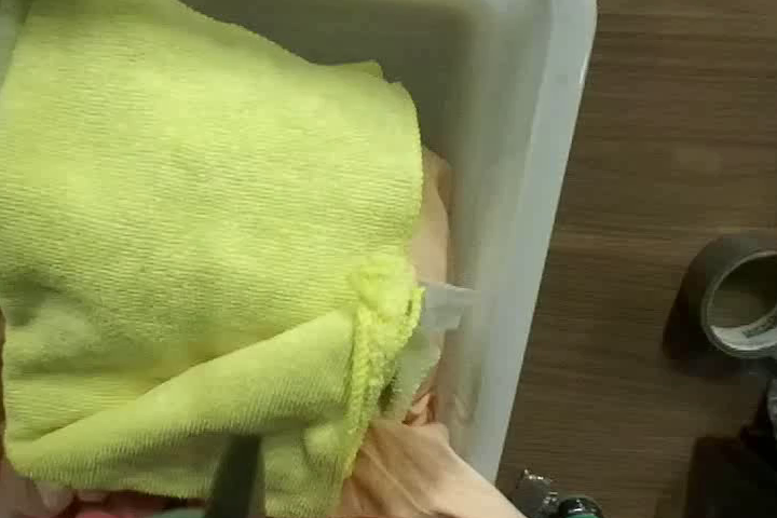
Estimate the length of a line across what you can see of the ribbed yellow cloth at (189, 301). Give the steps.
Actual span: about 19.3 cm
Edge pixels: (161, 494), (230, 25)
Span in the image = sqrt((230 - 161)^2 + (494 - 25)^2) = 474 px
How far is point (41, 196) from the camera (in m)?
0.29
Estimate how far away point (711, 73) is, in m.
0.58
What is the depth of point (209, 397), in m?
0.30
